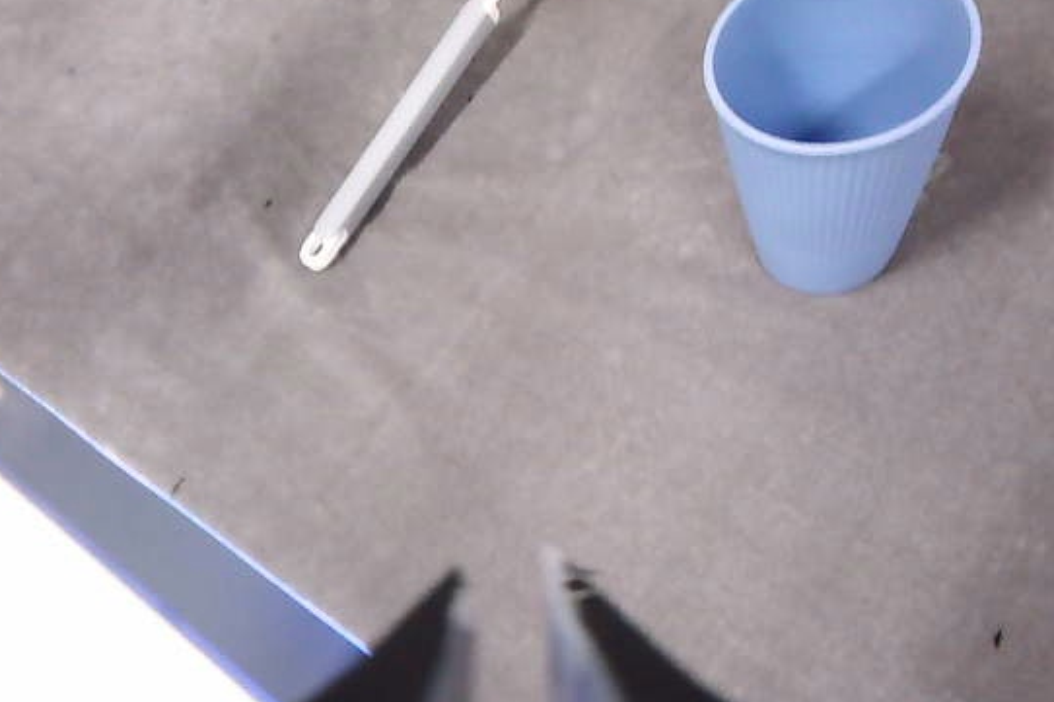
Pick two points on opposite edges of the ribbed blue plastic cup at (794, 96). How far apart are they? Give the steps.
Physical size ~ 8.0 cm
Endpoints: (704, 57), (936, 157)
Size in pixels = sqrt((936 - 704)**2 + (157 - 57)**2) = 253 px
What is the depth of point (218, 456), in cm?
41.8
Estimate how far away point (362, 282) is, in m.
0.434
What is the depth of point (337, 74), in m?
0.493
